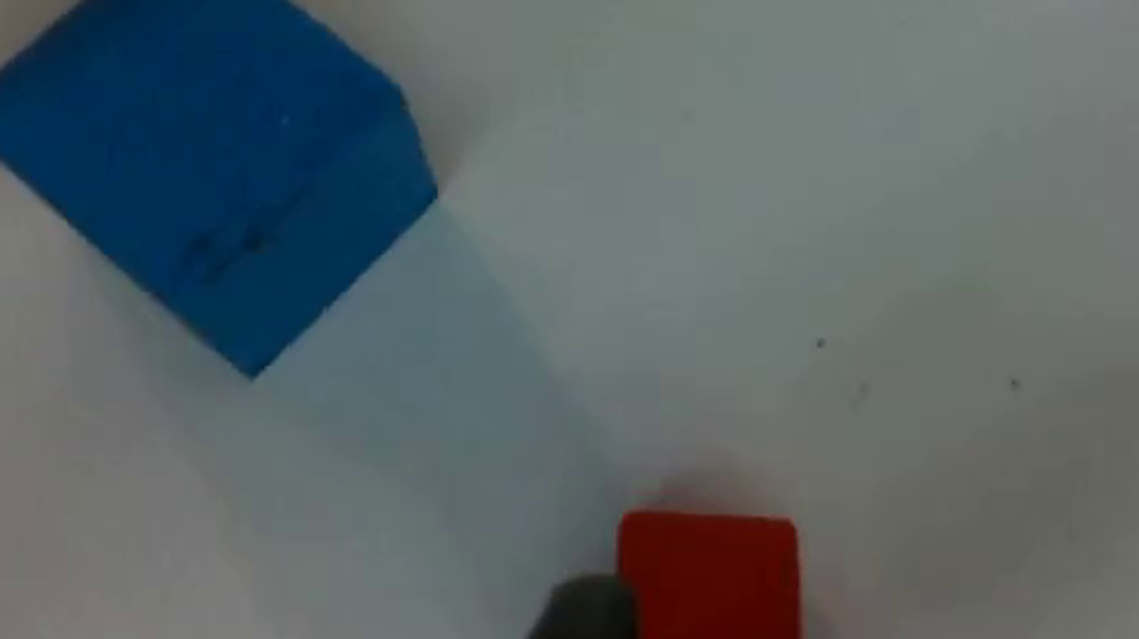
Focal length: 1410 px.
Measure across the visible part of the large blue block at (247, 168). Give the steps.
True size ≈ 6.5 cm
Endpoints: (72, 10), (363, 272)
Apparent size = √((363 - 72)² + (272 - 10)²) = 392 px
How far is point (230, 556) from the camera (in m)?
0.237
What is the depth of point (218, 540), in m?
0.238
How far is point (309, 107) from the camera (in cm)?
20.9
